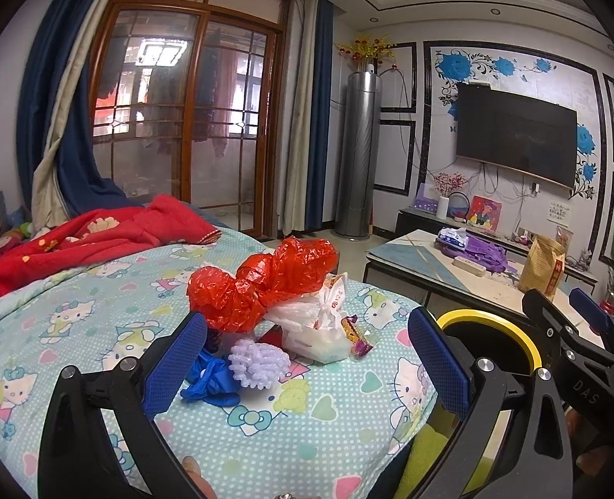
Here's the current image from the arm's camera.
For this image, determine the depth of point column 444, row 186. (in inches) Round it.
78 inches
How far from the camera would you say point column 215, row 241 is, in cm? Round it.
62 centimetres
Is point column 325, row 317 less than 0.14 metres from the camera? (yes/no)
no
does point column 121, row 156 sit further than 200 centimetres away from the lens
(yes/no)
no
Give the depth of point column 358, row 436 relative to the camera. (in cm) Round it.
18 centimetres
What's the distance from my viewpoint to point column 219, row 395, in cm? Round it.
20 centimetres
